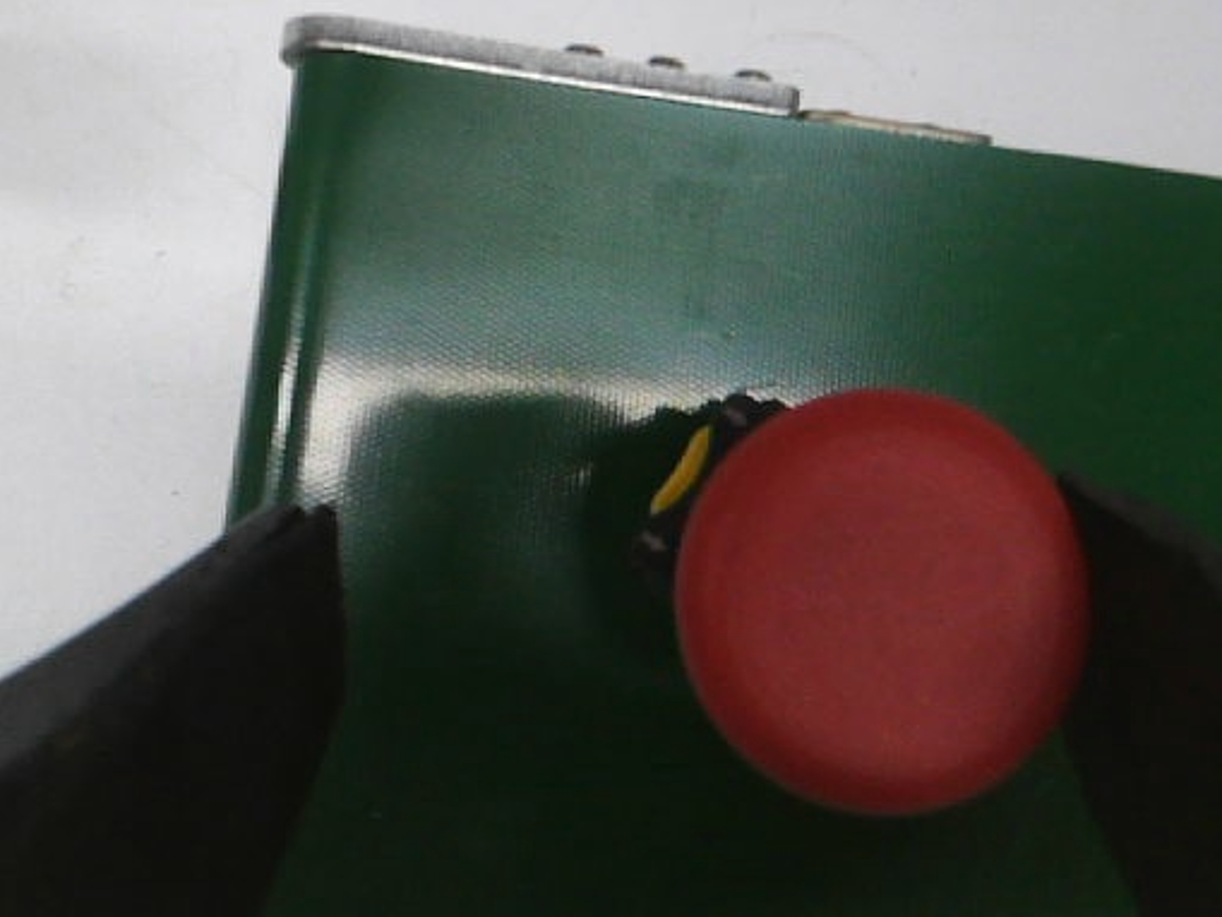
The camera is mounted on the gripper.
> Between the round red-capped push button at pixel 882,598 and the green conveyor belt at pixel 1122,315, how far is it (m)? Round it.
That's roughly 0.10 metres.
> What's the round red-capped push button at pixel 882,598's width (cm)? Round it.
Best guess: 4 centimetres.
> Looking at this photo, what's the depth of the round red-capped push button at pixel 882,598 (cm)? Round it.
11 centimetres or so.
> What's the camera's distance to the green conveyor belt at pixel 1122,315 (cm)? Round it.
Depth: 19 centimetres.
